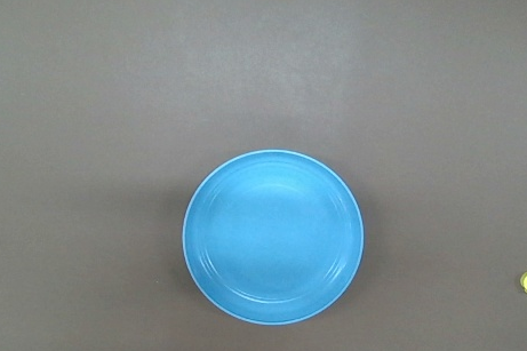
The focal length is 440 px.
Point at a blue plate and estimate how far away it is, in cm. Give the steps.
Position in the image: (271, 237)
Endpoints: (183, 237), (362, 237)
Size in pixels = 362 - 183 = 179 px
Actual size ≈ 19.8 cm
Depth = focal length * actual size / size in pixels = 440 * 19.8 / 179 = 48.7 cm
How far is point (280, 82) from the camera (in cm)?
47.6
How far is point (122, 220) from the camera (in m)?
0.51
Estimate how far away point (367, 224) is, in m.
0.51
